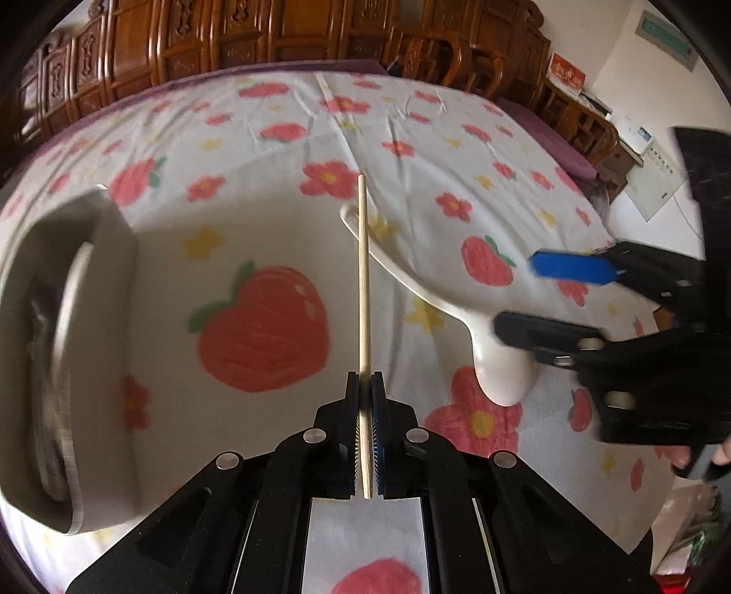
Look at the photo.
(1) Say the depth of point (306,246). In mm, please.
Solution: 180 millimetres.
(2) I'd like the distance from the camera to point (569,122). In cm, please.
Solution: 79 centimetres.
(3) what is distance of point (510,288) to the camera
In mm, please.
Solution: 198 millimetres.
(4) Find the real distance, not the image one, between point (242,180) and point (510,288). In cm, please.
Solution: 23 centimetres.
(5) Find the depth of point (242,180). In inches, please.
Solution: 8 inches.
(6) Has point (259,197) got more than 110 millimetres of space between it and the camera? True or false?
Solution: True.
